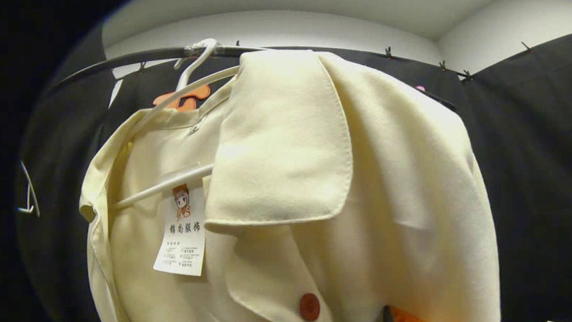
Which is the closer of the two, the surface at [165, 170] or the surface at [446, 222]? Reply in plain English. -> It's the surface at [446, 222].
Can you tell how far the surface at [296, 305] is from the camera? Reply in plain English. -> The depth is 9.4 cm.
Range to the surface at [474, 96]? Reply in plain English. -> Roughly 108.5 cm.
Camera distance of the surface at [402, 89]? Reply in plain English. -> I'd estimate 11.1 cm.
